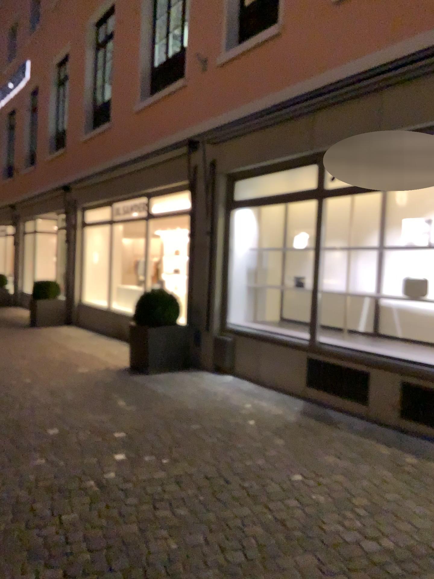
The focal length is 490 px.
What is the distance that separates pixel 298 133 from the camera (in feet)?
16.2

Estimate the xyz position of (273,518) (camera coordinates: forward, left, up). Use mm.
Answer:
(2609, -307, -1255)

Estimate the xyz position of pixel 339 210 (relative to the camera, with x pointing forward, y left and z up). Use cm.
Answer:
(497, -125, 74)

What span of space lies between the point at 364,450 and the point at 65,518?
212 centimetres

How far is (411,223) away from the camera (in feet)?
14.9

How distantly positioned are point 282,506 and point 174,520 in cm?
61

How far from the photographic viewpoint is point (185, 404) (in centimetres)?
459

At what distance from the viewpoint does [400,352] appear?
4289mm

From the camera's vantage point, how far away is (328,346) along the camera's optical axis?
15.6ft

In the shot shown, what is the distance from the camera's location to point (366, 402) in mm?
4391

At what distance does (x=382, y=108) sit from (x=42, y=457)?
383cm

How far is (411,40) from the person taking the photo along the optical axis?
383 centimetres

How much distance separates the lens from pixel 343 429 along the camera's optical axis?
13.2 ft

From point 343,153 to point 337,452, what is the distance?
106 inches

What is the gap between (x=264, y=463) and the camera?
3312 millimetres

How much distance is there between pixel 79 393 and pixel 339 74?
3.93 meters

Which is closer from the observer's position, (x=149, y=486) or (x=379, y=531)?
(x=379, y=531)

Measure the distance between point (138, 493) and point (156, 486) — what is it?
13 cm

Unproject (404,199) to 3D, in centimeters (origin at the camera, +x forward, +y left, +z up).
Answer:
(450, -174, 78)
